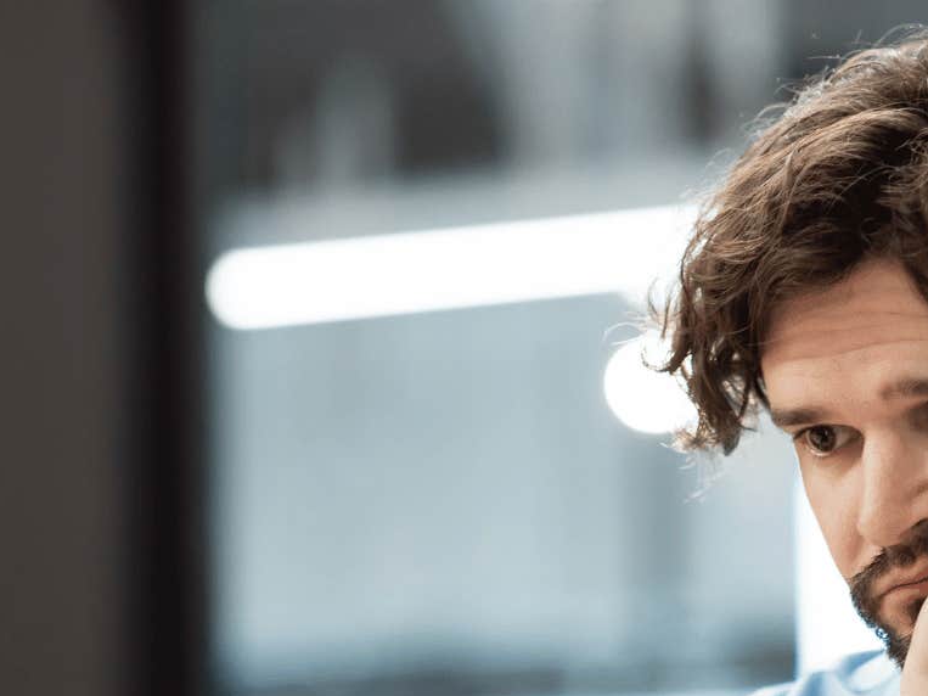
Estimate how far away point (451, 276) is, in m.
3.832
